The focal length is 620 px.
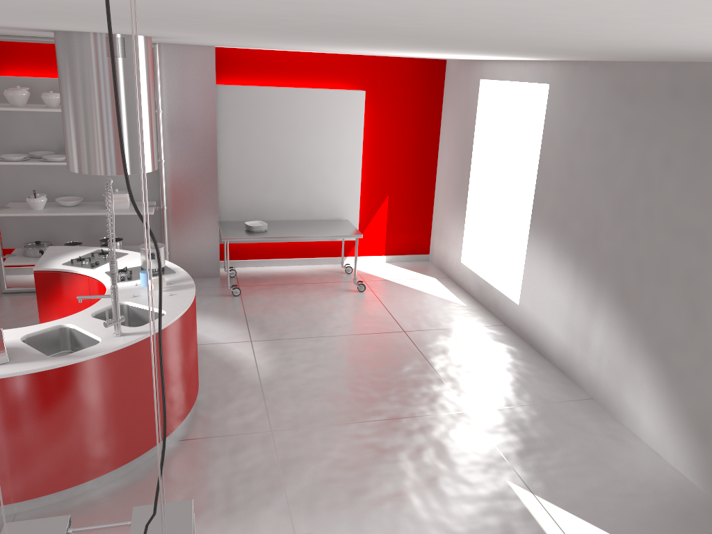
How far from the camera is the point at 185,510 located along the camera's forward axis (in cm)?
106

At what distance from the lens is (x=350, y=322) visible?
6.24 meters

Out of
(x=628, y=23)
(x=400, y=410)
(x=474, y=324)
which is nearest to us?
(x=628, y=23)

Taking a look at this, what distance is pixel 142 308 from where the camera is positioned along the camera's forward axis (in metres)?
4.14

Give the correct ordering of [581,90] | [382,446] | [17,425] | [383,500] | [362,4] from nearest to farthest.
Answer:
[362,4], [17,425], [383,500], [382,446], [581,90]

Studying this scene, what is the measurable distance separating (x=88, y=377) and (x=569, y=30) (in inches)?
117

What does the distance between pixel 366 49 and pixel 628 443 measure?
3572 millimetres

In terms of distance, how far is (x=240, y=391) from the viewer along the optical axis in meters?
4.85

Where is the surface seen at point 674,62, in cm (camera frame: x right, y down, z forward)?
(209, -134, 404)

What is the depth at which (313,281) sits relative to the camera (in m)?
7.38

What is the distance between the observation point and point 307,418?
14.8 feet

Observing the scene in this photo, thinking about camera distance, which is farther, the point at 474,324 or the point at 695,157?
the point at 474,324

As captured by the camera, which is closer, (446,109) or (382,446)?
(382,446)

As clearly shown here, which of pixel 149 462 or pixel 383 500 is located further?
pixel 149 462

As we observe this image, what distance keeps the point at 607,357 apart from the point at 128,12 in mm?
4204

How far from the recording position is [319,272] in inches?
303

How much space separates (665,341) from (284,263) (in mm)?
4781

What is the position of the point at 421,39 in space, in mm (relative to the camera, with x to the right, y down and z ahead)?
(301, -1041, 2826)

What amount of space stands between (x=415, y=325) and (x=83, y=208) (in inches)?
143

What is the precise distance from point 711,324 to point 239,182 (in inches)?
198

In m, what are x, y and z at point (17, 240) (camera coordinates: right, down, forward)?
(-3.69, -0.29, 6.72)

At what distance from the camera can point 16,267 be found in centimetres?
708

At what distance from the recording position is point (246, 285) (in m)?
7.14
